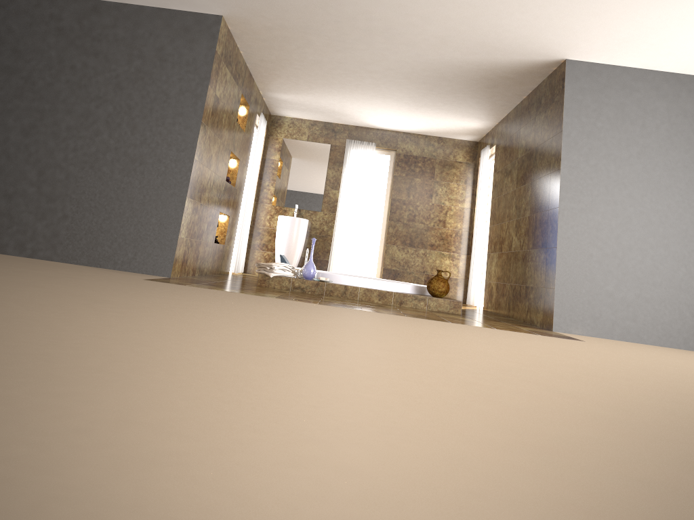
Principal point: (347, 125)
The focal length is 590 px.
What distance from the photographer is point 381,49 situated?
237 inches

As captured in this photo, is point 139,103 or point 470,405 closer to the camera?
point 470,405

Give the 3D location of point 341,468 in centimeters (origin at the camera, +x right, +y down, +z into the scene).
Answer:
(-1, 53, 90)

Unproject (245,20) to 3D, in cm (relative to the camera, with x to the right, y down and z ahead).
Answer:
(-100, -103, 576)

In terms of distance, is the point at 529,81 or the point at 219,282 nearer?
the point at 219,282

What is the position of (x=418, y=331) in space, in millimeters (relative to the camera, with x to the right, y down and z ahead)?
(406, 1171, 3326)

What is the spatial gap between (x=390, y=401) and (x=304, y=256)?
25.1 feet

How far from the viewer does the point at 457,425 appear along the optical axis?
1.27 m

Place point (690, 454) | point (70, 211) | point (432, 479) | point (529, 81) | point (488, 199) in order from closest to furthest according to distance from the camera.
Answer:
1. point (432, 479)
2. point (690, 454)
3. point (70, 211)
4. point (529, 81)
5. point (488, 199)

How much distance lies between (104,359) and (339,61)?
5278mm

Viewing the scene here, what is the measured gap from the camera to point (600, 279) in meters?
5.13

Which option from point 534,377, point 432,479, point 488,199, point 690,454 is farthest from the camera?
point 488,199

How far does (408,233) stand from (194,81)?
4.68 meters

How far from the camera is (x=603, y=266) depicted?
203 inches

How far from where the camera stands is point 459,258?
8.90m

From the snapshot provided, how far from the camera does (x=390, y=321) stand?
3.76 metres

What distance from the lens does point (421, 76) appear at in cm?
667

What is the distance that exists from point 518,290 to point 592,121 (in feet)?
6.44

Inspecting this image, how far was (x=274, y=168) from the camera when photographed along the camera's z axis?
922cm

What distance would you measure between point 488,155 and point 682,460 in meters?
7.25

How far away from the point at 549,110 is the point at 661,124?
1008 millimetres

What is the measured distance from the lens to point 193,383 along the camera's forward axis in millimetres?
1316

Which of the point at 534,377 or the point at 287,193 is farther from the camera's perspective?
the point at 287,193
